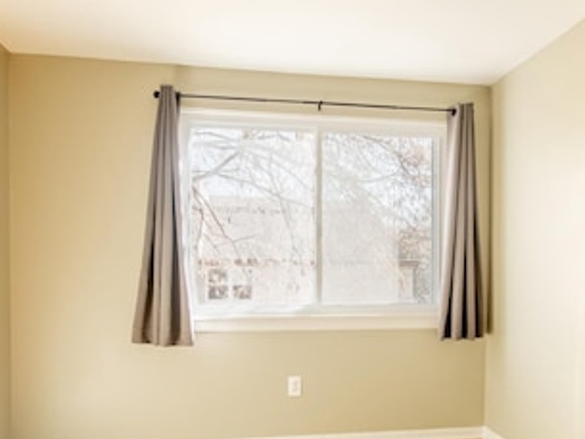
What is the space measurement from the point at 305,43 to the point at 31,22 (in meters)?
1.33

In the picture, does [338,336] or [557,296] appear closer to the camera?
[557,296]

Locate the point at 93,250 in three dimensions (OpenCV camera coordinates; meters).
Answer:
(-1.13, 0.19, 3.49)

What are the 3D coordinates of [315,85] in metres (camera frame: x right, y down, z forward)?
(0.16, -0.81, 3.70)

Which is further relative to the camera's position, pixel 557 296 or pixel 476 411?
pixel 476 411

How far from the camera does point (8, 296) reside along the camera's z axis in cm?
342

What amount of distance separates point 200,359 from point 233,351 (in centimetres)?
20

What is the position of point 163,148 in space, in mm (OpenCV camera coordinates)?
(-715, -388, 3470)

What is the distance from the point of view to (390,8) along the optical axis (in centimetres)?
272

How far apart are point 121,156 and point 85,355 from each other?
1.17m

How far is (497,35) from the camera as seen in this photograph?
2986mm

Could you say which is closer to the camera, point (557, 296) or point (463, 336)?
point (557, 296)

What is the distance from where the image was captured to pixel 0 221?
11.0 ft

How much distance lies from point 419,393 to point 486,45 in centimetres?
212

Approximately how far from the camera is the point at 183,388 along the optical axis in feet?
11.4

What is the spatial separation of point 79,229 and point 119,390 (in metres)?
0.96

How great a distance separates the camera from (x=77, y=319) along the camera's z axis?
346cm

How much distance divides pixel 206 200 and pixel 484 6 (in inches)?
74.9

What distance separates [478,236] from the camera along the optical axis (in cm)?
363

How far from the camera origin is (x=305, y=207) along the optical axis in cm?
369

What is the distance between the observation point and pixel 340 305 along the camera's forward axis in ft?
12.0
